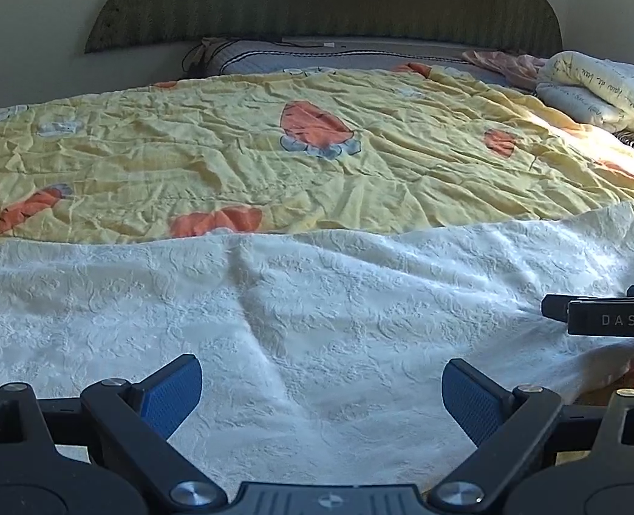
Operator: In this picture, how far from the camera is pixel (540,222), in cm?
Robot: 37.5cm
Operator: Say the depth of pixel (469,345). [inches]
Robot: 10.3in
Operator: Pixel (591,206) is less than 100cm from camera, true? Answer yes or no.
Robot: Yes
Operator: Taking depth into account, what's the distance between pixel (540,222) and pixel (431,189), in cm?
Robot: 11.2cm
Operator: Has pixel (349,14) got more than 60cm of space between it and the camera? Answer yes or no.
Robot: Yes
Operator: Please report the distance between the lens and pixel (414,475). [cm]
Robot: 18.6cm
